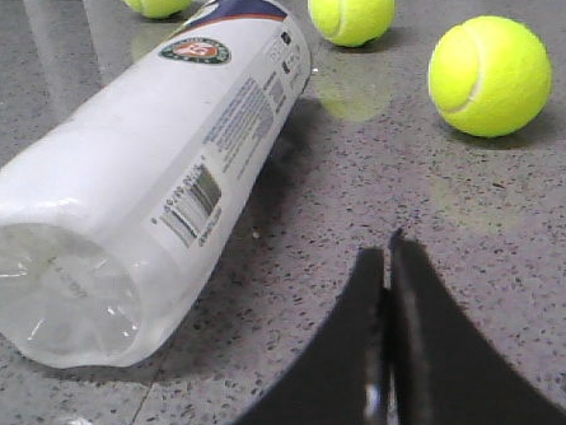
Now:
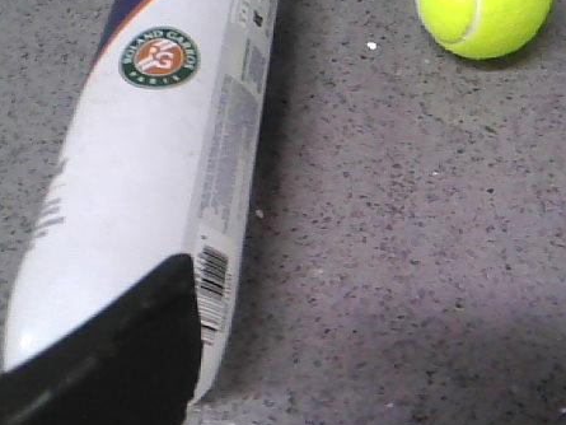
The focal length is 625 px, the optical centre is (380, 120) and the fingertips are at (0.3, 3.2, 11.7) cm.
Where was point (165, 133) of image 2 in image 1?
[188, 85]
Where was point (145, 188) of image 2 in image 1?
[160, 107]
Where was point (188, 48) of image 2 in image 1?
[222, 50]
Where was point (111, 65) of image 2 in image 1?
[152, 53]
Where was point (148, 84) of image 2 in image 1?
[181, 59]
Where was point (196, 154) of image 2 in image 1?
[212, 104]
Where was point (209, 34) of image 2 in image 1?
[242, 50]
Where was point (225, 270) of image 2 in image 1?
[217, 201]
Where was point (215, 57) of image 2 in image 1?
[244, 63]
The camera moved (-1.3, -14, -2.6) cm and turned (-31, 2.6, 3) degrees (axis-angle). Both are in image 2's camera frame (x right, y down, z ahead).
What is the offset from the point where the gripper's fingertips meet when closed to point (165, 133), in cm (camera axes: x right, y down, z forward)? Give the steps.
Match in image 1: (188, 85)
Lens distortion: small
Without the rotation = (188, 85) rotated by (31, -2.6, -3) degrees = (101, -294)
Parallax in y = -294 − 133 = -427 px
Pixels from centre = -294 − 120 = -414 px
Depth = (focal length × move down − pixels from centre × move ahead) / parallax = (625 × (-14) − (-414) × (-2.6)) / (-427) = (-8750 − 1076.4) / (-427) = -9826.4 / (-427) = 23.0 cm
Right of the camera = (x − centre x) × depth / focal length = (165 − 380) × 23.0 / 625 = -7.9 cm
Down from the camera = (y − centre y) × depth / focal length = (133 − 120) × 23.0 / 625 = 0.5 cm
Offset = (right, down, depth) − fingertips = (-7.9, 0.5, 23.0) − (0.3, 3.2, 11.7) = (-8.2, -2.7, 11.3) cm
Between the fingers? no
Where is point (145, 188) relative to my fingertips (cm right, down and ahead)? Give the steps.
Match in image 1: (160, 107)
Lens distortion: small
Without the rotation = (160, 107) rotated by (31, -2.6, -3) degrees = (74, -261)
Parallax in y = -261 − 188 = -449 px
Pixels from centre = -261 − 120 = -381 px
Depth = (focal length × move down − pixels from centre × move ahead) / parallax = (625 × (-14) − (-381) × (-2.6)) / (-449) = (-8750 − 990.6) / (-449) = -9740.6 / (-449) = 21.7 cm
Right of the camera = (x − centre x) × depth / focal length = (145 − 380) × 21.7 / 625 = -8.2 cm
Down from the camera = (y − centre y) × depth / focal length = (188 − 120) × 21.7 / 625 = 2.4 cm
Offset = (right, down, depth) − fingertips = (-8.2, 2.4, 21.7) − (0.3, 3.2, 11.7) = (-8.5, -0.8, 10.0) cm
Between the fingers? no
